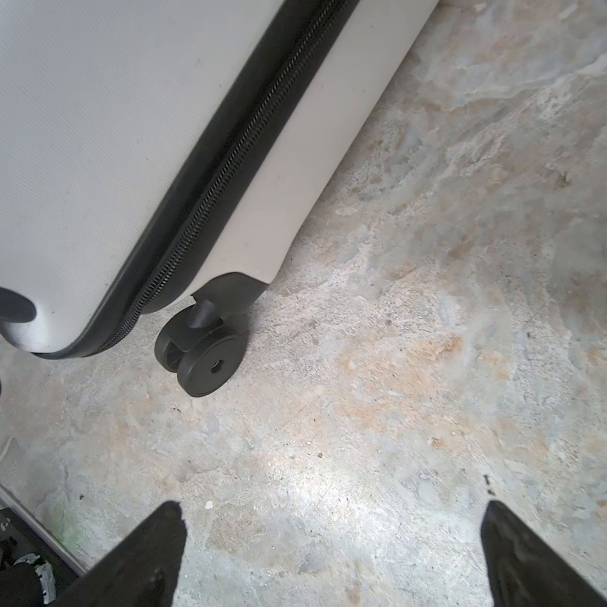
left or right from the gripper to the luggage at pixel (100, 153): left
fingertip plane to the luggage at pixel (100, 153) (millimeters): 81
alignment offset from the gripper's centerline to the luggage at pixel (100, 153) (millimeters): 82 to the left, 84 up
